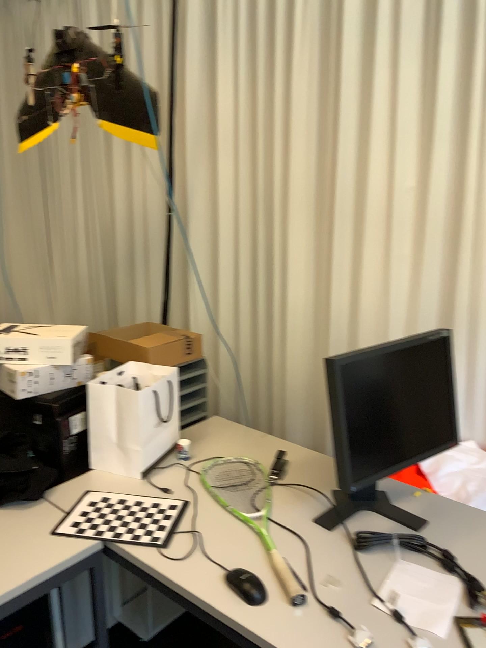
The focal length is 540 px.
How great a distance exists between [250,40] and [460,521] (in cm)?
184

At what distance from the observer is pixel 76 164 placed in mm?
2904

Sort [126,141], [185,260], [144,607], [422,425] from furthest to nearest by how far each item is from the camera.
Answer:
[185,260]
[144,607]
[126,141]
[422,425]

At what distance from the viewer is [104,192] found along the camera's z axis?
2.80 meters

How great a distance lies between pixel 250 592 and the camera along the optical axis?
1.23m

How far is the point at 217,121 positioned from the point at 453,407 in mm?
1476

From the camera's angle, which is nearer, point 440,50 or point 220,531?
point 220,531

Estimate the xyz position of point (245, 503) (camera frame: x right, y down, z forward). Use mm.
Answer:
(10, 551, 1588)

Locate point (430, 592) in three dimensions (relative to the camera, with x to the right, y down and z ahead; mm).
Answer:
(434, 635, 1242)

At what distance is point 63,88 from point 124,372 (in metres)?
0.98

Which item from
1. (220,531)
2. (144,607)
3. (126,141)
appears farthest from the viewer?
(144,607)

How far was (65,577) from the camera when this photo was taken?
4.59 ft

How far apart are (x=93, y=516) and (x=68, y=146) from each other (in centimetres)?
212

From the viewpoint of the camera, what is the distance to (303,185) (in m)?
2.05

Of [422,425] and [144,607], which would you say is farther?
[144,607]

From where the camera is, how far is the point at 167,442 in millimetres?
1854

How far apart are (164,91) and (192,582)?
2006 millimetres

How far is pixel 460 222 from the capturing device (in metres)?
1.77

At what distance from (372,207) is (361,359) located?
2.35 feet

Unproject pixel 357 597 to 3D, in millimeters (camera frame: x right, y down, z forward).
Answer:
(260, 634, 1218)

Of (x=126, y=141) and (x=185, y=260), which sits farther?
(x=185, y=260)

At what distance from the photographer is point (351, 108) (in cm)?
188

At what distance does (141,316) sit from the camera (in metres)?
2.75
